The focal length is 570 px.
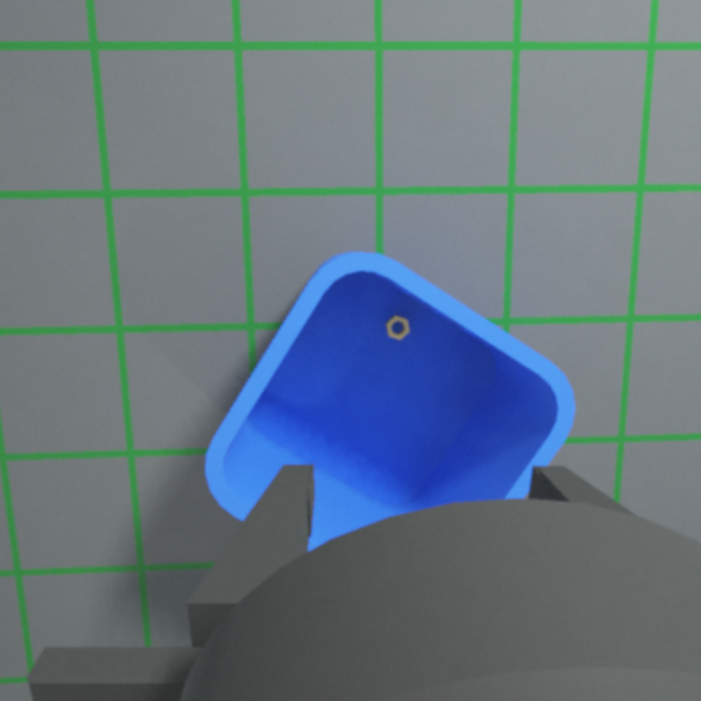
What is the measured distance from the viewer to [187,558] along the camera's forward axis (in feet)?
0.92

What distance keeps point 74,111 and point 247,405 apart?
0.509 ft

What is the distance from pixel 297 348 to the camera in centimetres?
26.1

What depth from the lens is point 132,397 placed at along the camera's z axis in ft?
0.87

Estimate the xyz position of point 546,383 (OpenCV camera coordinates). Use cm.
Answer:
(6.9, 1.2, 19.9)

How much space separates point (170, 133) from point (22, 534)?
20.2 centimetres

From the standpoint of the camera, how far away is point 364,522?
9.57 inches

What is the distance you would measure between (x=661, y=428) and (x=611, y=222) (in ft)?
0.34

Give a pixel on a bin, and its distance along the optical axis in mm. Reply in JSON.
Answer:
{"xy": [388, 403], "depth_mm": 268}

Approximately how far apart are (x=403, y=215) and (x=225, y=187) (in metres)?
0.08

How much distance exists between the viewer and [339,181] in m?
0.25

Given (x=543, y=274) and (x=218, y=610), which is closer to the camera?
(x=218, y=610)

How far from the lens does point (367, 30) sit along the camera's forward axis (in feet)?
0.80

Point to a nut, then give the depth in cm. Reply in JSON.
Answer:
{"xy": [404, 330], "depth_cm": 25.7}

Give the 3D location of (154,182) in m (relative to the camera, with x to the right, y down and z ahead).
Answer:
(-0.086, -0.073, 0.249)

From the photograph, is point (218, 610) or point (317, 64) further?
point (317, 64)

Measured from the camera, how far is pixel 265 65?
24.3cm

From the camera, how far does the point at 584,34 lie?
24.7 centimetres
